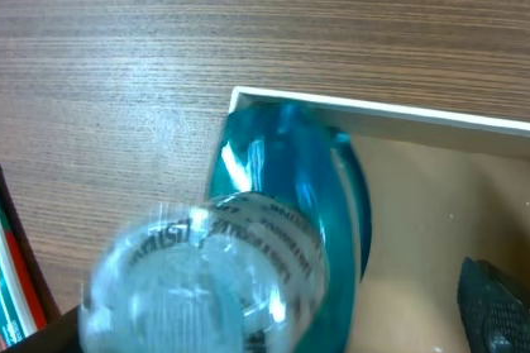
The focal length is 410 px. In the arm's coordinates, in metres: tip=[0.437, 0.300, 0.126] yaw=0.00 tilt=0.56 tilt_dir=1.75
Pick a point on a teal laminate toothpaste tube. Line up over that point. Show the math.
Teal laminate toothpaste tube: at (17, 310)
Where the gripper would land: (325, 276)
Offset right in the picture ≈ -0.190 m
Offset up in the picture ≈ -0.055 m
Picture right, in the arm's axes = (cos(yaw), sin(yaw)) = (cos(0.00), sin(0.00)) = (1.000, 0.000)
Picture up, in the arm's axes = (-sin(yaw), cos(yaw)) = (0.000, 1.000)
Move = offset right · picture right + offset up · picture up = -0.190 · (1.000, 0.000) + (-0.055) · (0.000, 1.000) = (-0.190, -0.055) m
Target = tip + move = (0.437, 0.300) + (-0.190, -0.055) = (0.247, 0.245) m
Distance to move = √((-0.190)² + (-0.055)²) = 0.198 m
Lined up to begin with (within 0.02 m)? 0.198 ≥ 0.02, so no
